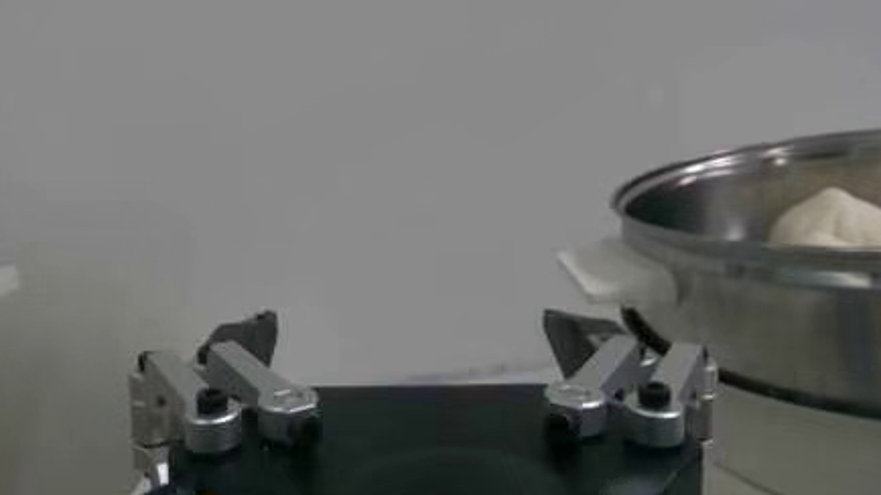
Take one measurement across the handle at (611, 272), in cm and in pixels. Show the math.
Physical span ~ 5.6 cm
Opposite edges: (567, 272), (668, 272)
Apparent span = 668 - 567 = 101 px
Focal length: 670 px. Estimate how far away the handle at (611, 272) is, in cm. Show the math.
Distance from the camera = focal length * physical span / apparent span = 670 * 5.6 / 101 = 37.1 cm
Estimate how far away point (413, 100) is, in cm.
67.7
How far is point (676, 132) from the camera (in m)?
0.658
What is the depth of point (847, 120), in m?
0.642
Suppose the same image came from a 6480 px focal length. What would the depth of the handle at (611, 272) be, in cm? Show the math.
Distance from the camera = focal length * physical span / apparent span = 6480 * 5.6 / 101 = 359.3 cm
